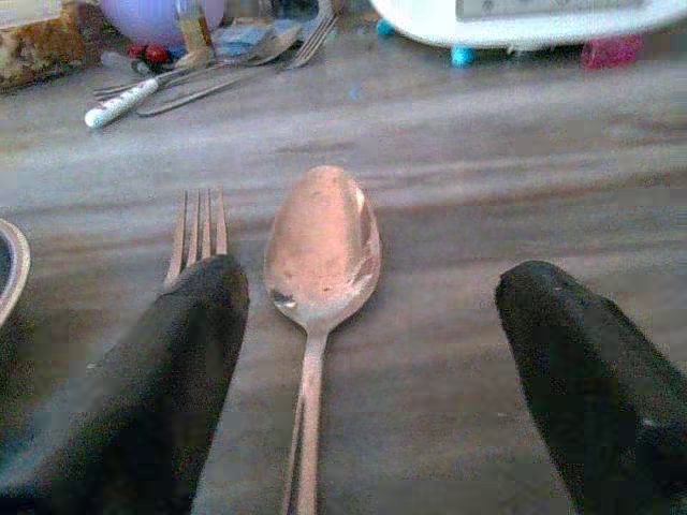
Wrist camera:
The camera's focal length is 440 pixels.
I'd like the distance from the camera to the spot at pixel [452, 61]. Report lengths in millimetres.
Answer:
around 313 millimetres
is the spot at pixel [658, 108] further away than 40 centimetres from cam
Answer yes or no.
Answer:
no
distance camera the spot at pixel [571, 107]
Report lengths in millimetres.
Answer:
around 231 millimetres
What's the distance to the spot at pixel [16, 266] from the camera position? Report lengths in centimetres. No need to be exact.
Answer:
around 12 centimetres
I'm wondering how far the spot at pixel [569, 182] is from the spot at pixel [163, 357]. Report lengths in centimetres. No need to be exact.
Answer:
around 17 centimetres
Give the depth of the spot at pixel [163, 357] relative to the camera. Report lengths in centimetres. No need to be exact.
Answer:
around 6 centimetres
